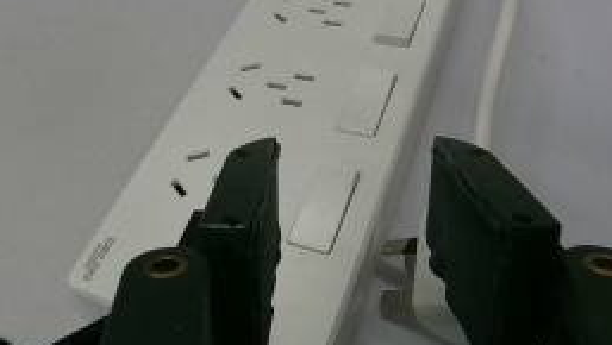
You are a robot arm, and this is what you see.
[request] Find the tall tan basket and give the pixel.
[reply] not visible
[request] camera to pixel (479,258) distance pls
I need it in centimetres. Just the number.
[reply] 7.7
[request] Give a pixel on a long white plastic power strip, and its distance along the optical axis in centimetres.
[reply] (284,115), 18.5 cm
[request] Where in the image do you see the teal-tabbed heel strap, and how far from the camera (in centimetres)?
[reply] teal-tabbed heel strap not visible
